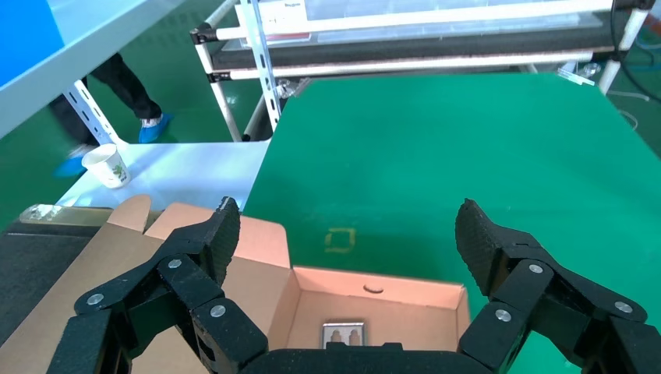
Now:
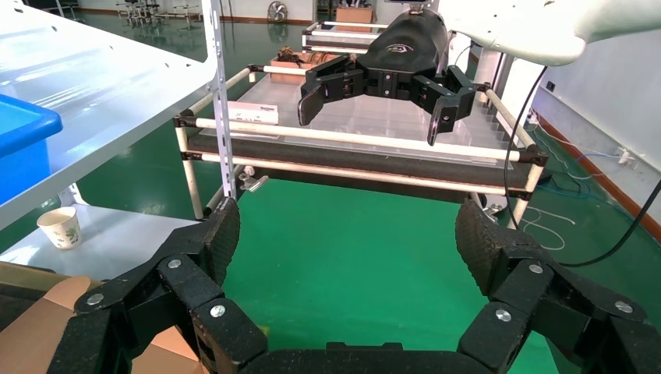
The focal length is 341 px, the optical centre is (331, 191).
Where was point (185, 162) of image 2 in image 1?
[213, 85]
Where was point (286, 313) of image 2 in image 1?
[369, 212]
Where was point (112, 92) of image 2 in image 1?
out of view
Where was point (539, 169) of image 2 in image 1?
[642, 16]
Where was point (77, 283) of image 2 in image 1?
[137, 203]
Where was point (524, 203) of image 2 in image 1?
[616, 67]
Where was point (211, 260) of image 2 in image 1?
on the gripper
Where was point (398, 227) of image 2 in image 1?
[476, 107]
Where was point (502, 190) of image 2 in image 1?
[588, 54]
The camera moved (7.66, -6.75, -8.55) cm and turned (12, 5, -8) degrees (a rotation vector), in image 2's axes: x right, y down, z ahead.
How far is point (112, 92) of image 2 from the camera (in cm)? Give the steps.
In image 1: out of view, so can't triangulate
Depth ≈ 55.5 cm
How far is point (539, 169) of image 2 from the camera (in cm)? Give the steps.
In image 1: (642, 16)
Lens distortion: small
Without the rotation = (642, 16) rotated by (-12, -5, 8) degrees = (588, 143)
Shift in x = 588 − 539 = 49 px
Pixels from centre = 588 − 331 = 257 px
Depth = (focal length × move right − pixels from centre × move ahead) ÷ shift = (341 × 7.66 − 257 × (-8.55)) ÷ 49 = (2612.06 − (-2197.35)) ÷ 49 = 4809.41 ÷ 49 = 98.2 cm
